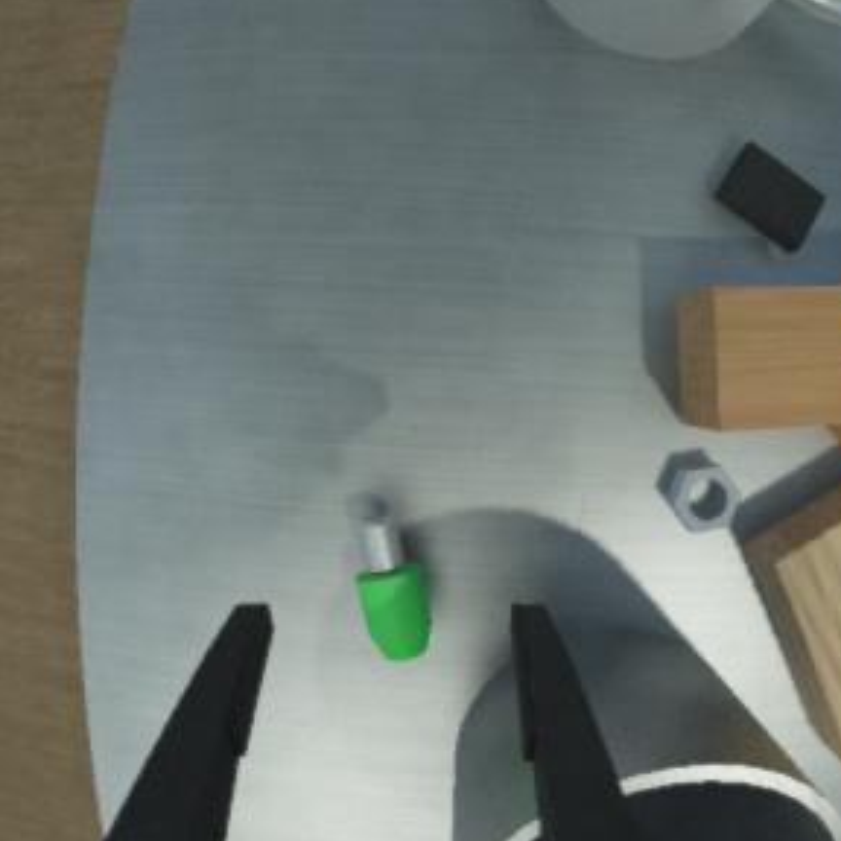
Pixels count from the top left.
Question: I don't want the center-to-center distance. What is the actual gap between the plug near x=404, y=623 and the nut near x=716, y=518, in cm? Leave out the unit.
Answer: 6

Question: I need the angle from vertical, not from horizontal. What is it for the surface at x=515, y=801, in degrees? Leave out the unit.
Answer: 0

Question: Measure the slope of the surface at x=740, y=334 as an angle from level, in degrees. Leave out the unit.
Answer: 0

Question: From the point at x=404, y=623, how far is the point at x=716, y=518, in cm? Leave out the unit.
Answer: 8

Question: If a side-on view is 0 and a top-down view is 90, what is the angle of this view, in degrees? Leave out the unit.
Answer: 85

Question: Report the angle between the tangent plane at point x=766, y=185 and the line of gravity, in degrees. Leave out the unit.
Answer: 90

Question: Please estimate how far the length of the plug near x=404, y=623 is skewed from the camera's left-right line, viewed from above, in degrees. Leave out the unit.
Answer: 78

